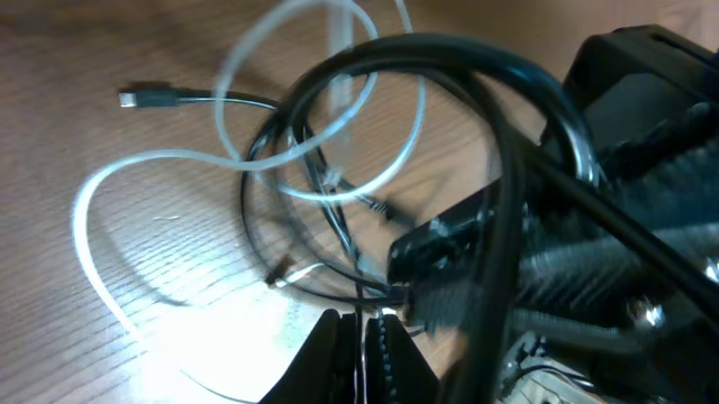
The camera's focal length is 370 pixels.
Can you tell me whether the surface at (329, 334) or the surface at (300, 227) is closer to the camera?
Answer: the surface at (329, 334)
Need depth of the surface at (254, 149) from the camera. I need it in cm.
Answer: I'd say 23.7 cm.
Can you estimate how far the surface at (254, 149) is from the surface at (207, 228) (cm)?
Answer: Straight line: 5.8 cm.
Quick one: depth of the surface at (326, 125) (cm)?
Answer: I'd estimate 26.2 cm.
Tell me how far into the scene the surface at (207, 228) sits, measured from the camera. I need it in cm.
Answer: Its depth is about 22.8 cm.
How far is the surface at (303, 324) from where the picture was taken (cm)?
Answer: Close to 27.8 cm.
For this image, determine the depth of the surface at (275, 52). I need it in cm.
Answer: The depth is 23.5 cm.
